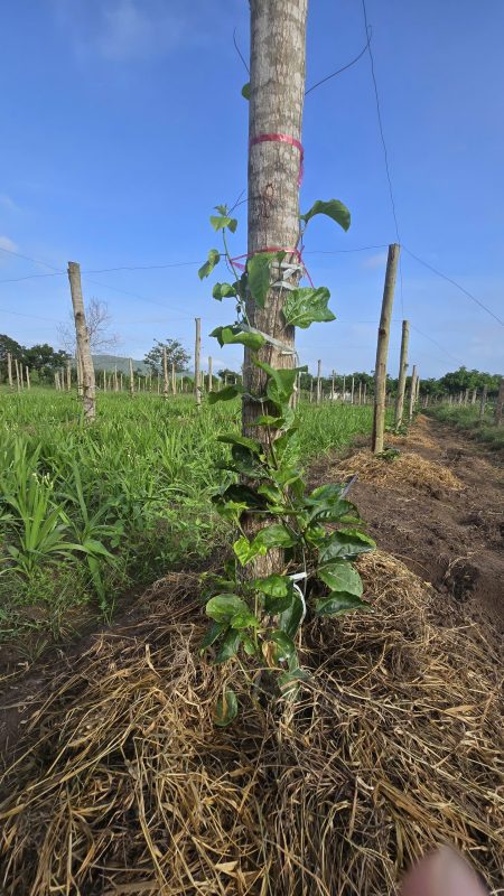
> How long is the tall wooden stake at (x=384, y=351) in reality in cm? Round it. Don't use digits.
One hundred sixty-nine centimetres
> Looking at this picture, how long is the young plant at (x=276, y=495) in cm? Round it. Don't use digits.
One hundred nineteen centimetres
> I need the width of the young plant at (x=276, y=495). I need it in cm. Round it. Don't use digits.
Thirty-one centimetres
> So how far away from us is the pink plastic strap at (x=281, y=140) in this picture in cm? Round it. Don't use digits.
One hundred twenty-five centimetres
